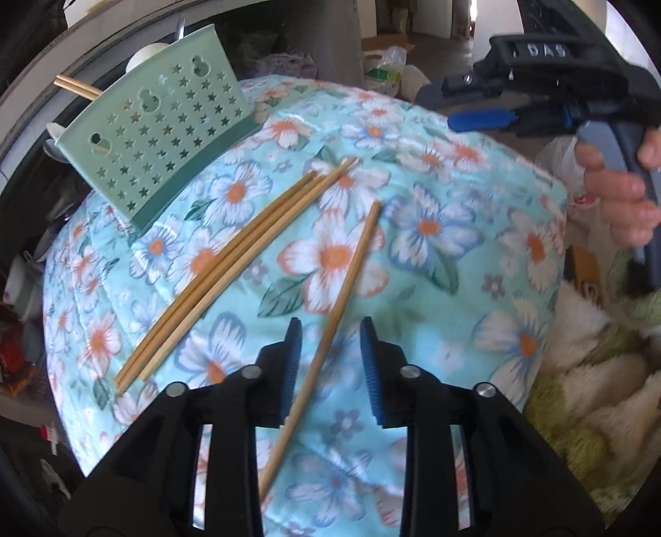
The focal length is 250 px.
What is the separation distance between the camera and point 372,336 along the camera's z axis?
0.329 feet

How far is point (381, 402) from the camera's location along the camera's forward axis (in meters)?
0.069

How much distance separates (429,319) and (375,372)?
2.61 inches

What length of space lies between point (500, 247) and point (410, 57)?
9.331 ft

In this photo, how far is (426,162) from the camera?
0.207 meters

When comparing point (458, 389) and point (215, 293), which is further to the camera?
point (215, 293)

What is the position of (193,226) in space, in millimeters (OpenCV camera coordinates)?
(-117, -31, 191)

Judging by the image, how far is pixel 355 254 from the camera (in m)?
0.158

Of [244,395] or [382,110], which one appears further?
[382,110]

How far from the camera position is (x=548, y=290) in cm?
12.8

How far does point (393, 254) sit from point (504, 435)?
0.121m

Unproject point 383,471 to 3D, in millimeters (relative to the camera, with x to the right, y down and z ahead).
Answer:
(26, 105, 93)

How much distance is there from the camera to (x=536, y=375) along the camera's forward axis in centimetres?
10.2

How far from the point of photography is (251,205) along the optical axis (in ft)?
0.623

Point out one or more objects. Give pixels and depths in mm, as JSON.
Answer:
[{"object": "single chopstick", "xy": [331, 326], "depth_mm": 137}, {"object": "floral cloth", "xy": [455, 256], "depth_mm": 152}, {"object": "green utensil holder", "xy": [161, 145], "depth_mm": 183}]

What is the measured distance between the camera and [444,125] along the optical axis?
0.810ft

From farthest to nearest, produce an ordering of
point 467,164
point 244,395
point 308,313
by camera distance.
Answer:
point 467,164
point 308,313
point 244,395

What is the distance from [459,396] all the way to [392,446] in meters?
0.060
